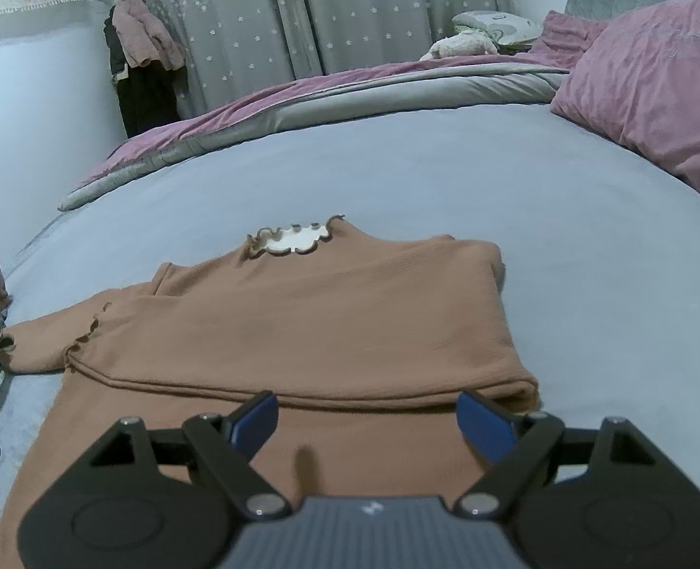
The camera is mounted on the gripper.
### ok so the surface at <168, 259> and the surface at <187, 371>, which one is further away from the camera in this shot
the surface at <168, 259>

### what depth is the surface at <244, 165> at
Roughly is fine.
around 0.69m

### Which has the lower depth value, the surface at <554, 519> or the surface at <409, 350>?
the surface at <554, 519>

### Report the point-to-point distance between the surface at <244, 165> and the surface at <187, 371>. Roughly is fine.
around 0.56m

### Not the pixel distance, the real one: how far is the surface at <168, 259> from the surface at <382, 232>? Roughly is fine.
around 0.27m

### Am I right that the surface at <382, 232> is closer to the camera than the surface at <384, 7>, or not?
yes

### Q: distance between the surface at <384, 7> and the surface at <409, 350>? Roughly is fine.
around 2.29m

